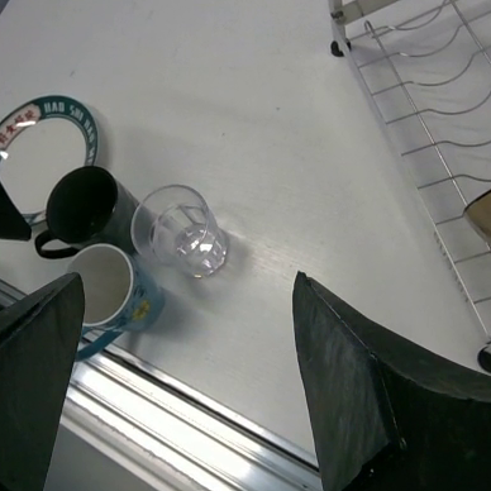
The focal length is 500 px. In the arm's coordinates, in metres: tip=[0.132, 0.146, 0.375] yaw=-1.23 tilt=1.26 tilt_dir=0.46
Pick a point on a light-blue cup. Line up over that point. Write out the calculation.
Light-blue cup: at (110, 276)
Going straight down, the gripper lands at: (335, 374)
Error right in the picture ≈ -0.207 m
Error up in the picture ≈ 0.096 m
Picture right, in the arm's axes = (cos(yaw), sin(yaw)) = (cos(-1.23), sin(-1.23)) = (0.334, -0.942)
Picture up, in the arm's axes = (-sin(yaw), cos(yaw)) = (0.942, 0.334)
Move = error right × picture right + error up × picture up = -0.207 × (0.334, -0.942) + 0.096 × (0.942, 0.334) = (0.021, 0.227) m
New position = tip + move = (0.132, 0.146) + (0.021, 0.227) = (0.153, 0.373) m
Length of the move = √(0.021² + 0.227²) = 0.228 m
Lined up to begin with (within 0.02 m)? 0.228 ≥ 0.02, so no
